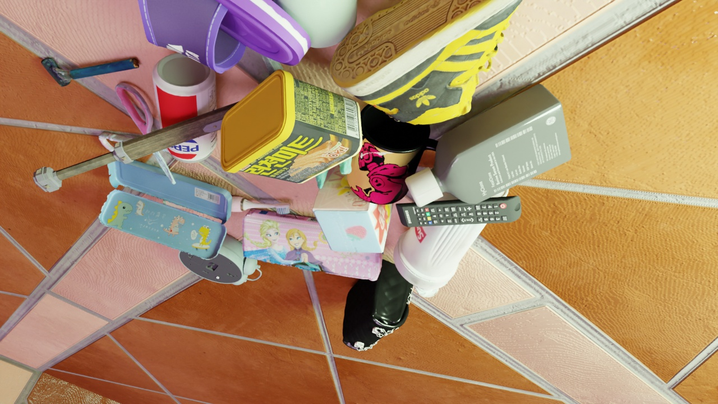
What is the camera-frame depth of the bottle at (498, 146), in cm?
56.0
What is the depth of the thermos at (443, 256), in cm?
70.5
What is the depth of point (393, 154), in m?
0.573
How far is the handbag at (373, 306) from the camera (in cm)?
89.0
